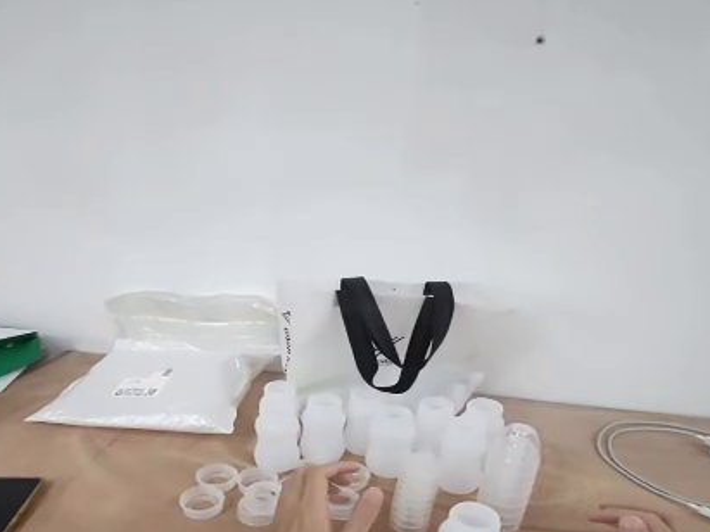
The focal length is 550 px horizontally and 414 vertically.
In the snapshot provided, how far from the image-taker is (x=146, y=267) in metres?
0.850

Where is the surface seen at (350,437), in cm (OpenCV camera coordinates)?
(-0.5, 26.8, 62.0)

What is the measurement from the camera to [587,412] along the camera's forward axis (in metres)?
0.766

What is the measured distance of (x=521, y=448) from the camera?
0.477 meters

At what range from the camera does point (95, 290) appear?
0.877 meters

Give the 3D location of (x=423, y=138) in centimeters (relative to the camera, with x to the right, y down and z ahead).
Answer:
(7.8, -19.5, 70.3)

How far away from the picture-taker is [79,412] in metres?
0.668

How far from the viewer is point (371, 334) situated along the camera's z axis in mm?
592

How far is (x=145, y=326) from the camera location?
0.874m

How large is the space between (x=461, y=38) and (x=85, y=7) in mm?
504

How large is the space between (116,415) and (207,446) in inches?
5.26

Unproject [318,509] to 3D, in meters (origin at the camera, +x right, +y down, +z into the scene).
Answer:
(-0.027, 0.247, 0.392)

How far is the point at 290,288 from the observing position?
25.93 inches

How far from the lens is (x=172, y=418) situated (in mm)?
637
